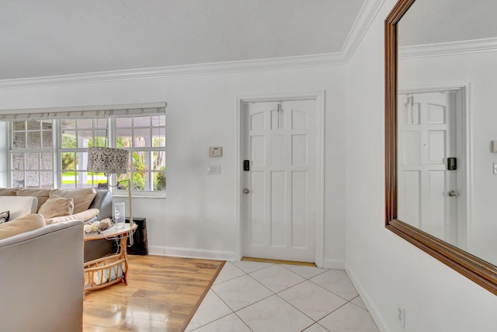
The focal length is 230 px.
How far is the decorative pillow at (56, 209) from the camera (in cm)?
223.8
